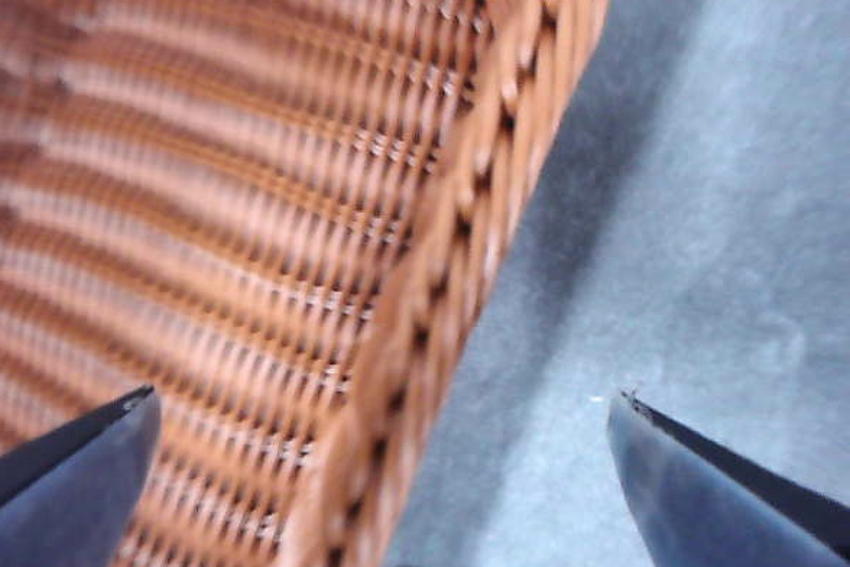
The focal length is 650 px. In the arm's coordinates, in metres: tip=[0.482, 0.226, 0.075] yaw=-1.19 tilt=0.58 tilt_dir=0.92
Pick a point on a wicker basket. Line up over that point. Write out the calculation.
Wicker basket: pixel (234, 165)
Where the gripper would land: (398, 404)
Error right in the image ≈ -0.065 m
Error up in the image ≈ 0.066 m
Image right, in the arm's axes = (cos(yaw), sin(yaw)) = (cos(-1.19), sin(-1.19)) = (0.372, -0.928)
Image up, in the arm's axes = (-sin(yaw), cos(yaw)) = (0.928, 0.372)
Move = error right × image right + error up × image up = -0.065 × (0.372, -0.928) + 0.066 × (0.928, 0.372) = (0.037, 0.085) m
Goal = tip + move = (0.482, 0.226) + (0.037, 0.085) = (0.519, 0.311) m
Length of the move = √(0.037² + 0.085²) = 0.093 m
Lined up to begin with (within 0.02 m)? 0.093 ≥ 0.02, so no
